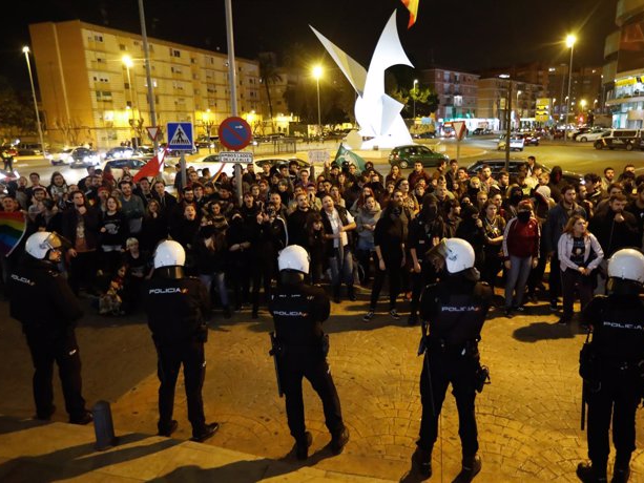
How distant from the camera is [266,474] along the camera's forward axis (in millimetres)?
3636

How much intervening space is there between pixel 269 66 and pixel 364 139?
66.8 metres

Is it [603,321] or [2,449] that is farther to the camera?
[2,449]

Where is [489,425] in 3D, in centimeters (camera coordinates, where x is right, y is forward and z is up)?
(154, 429, -170)

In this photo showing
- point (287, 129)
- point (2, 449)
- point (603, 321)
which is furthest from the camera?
point (287, 129)

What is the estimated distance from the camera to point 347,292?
800 cm

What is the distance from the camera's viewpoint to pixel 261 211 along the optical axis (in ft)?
23.4

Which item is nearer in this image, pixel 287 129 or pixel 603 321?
pixel 603 321

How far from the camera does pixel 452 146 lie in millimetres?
47911

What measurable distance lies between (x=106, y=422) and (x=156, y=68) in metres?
67.1

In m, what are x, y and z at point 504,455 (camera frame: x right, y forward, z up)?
(1.53, 3.89, -1.79)

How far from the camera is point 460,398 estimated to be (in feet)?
11.7

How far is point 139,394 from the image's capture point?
5119mm

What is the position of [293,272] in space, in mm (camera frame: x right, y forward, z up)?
(-226, 3764, -248)

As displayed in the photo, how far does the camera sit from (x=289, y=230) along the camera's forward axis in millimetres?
7280

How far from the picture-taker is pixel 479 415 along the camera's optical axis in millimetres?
4450

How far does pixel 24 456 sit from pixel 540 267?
22.8 ft

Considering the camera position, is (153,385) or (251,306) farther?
(251,306)

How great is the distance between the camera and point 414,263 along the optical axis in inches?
258

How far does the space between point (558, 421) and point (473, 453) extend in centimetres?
122

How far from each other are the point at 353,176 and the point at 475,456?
28.0 ft

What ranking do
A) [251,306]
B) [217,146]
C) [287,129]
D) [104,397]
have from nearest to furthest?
[104,397] < [251,306] < [217,146] < [287,129]

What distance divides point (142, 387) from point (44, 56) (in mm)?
65702
